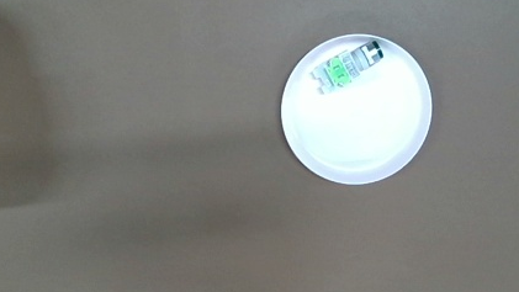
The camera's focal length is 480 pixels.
[request] Would a 0.31 m slot accommodate the white plate seen at column 356, row 133 widthwise? (yes/no)
[reply] Yes.
[request] What's the camera's distance to the white plate seen at column 356, row 133 in m?
[reply] About 0.605 m.
